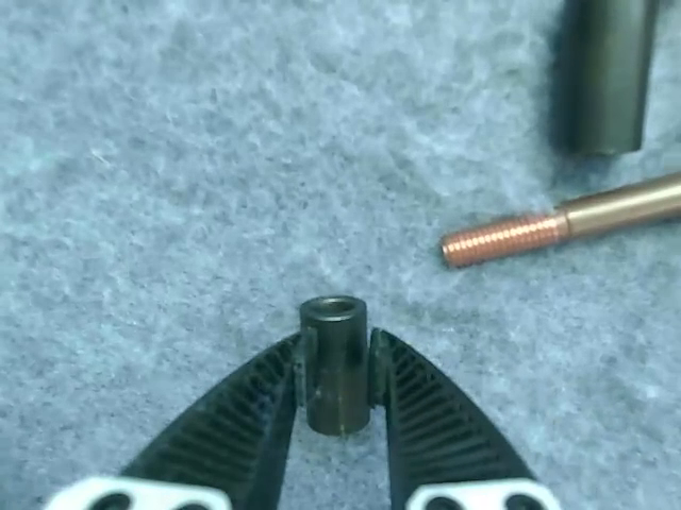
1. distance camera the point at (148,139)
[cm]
13.2 cm.
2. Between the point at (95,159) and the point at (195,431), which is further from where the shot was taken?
The point at (95,159).
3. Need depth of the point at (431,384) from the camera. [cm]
10.5 cm.
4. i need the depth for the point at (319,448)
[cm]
14.8 cm.
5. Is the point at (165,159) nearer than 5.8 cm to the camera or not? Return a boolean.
False
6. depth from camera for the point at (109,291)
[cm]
14.6 cm.
